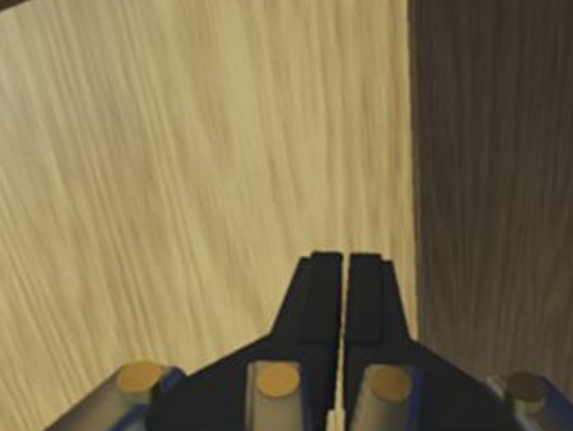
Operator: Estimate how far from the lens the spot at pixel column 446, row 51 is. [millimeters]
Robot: It's about 787 millimeters away.
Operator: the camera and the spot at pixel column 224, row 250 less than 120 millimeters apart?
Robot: no
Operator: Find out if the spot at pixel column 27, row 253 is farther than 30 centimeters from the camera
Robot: no
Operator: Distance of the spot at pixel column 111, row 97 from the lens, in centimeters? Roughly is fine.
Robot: It's about 15 centimeters away.
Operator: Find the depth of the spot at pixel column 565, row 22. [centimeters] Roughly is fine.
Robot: 74 centimeters.
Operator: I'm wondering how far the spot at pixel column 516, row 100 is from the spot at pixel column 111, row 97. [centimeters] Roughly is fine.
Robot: My estimate is 76 centimeters.
